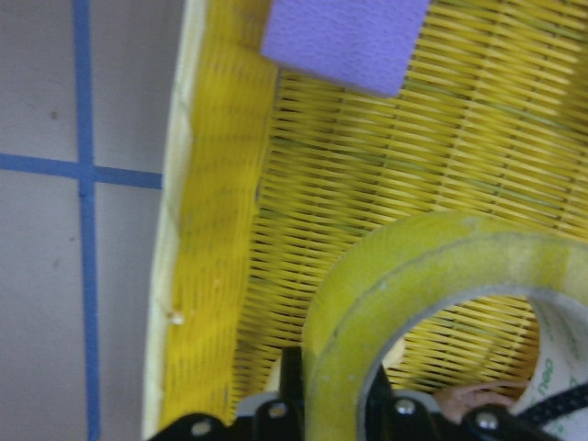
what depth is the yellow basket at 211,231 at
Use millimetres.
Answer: Estimated at 223 mm.
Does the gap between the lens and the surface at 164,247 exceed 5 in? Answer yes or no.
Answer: yes
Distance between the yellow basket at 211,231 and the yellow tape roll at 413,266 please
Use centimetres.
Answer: Around 12.6 cm.
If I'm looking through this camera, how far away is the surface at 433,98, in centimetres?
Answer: 23.4 cm or so.
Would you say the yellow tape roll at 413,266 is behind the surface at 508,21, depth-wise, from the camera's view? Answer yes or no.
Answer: no
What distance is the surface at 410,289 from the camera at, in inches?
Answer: I'd say 4.9 in.
